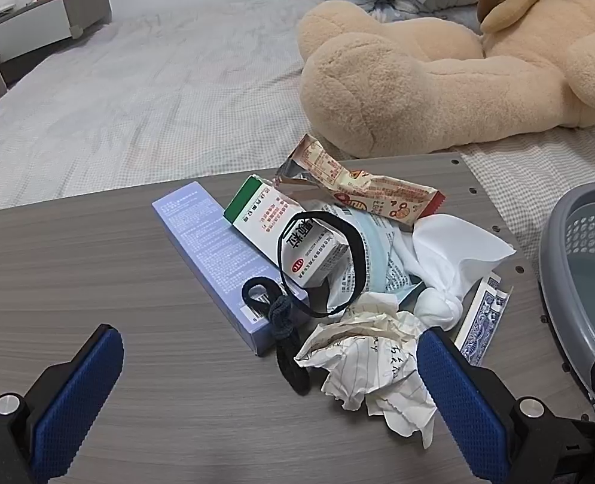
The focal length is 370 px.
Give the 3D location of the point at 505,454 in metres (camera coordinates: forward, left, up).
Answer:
(0.060, -0.046, -0.046)

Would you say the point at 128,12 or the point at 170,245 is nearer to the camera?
the point at 170,245

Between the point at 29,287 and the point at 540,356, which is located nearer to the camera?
the point at 540,356

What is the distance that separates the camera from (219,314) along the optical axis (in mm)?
252

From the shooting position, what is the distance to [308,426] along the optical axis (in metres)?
0.197

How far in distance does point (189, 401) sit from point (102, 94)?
0.844 m

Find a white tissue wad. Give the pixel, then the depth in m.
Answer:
[451,267], 0.241 m

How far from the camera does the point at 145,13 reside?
1.408 m

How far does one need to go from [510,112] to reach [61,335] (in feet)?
2.145

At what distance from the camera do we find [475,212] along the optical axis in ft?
1.006

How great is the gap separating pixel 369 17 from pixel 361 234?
23.60 inches

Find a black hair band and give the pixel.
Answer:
[319,262]

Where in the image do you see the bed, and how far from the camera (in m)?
(152,95), 0.731 m

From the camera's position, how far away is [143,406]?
0.203 m

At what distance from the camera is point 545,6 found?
53.6cm

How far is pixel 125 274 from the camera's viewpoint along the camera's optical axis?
277 mm

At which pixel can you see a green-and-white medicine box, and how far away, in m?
[281, 224], 0.236 m

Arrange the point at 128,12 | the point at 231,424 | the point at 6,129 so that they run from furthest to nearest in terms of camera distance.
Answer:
1. the point at 128,12
2. the point at 6,129
3. the point at 231,424

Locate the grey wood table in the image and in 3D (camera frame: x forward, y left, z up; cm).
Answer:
(32, 275), at (27.6, 24.5, -3.4)

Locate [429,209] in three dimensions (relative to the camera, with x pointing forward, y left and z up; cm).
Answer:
(27.1, -10.2, 2.4)

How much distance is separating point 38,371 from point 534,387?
0.354m

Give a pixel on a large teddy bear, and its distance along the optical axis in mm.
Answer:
(481, 65), 509 mm

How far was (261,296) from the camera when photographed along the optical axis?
221 mm
